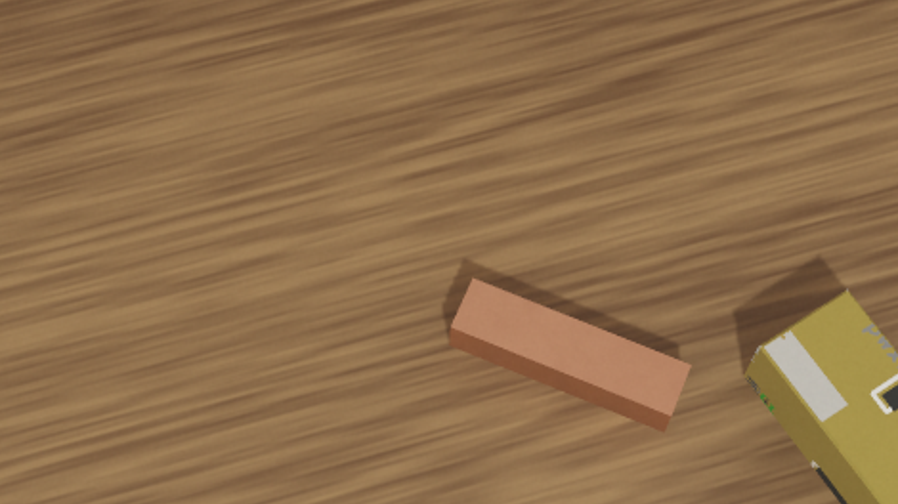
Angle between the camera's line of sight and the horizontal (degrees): 67
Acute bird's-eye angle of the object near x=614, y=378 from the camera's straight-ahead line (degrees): 70
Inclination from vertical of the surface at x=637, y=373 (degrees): 90
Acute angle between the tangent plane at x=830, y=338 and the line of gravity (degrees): 90
